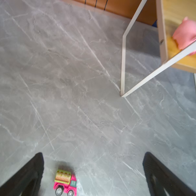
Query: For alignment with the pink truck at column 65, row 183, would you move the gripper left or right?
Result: left
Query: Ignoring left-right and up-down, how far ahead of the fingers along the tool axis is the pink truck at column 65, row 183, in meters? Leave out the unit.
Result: 0.058
